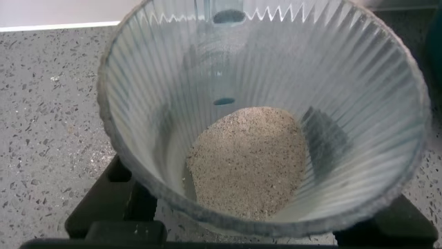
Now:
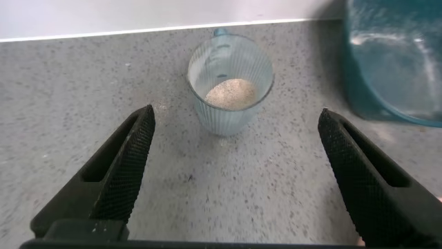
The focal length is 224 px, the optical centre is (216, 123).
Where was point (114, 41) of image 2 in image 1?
[39, 40]
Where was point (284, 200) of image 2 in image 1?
out of view
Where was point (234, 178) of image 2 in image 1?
out of view
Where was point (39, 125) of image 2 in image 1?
out of view
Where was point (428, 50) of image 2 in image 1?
out of view
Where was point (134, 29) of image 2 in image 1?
[75, 22]
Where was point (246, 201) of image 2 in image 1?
out of view
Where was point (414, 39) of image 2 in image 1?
out of view
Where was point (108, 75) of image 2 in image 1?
[13, 97]
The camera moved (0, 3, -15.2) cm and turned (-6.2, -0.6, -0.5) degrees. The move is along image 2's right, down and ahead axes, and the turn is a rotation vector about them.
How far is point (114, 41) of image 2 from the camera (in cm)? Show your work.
Same point in image 1: (39, 40)
Lens distortion: small
Corrected for the turn = (39, 40) rotated by (6.2, 0.6, 0.5) degrees = (35, 10)
Disparity in x = 35 - 114 = -79 px
Pixels from centre = 35 - 216 = -181 px
Depth = (focal length × move right - pixels from centre × move ahead) / disparity = (224 × 0 - (-181) × (-15.2)) / (-79) = (0 - 2751.2) / (-79) = -2751.2 / (-79) = 34.8 cm
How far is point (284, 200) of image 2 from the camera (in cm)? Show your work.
Same point in image 1: out of view, so can't triangulate
Depth ≈ 27.4 cm
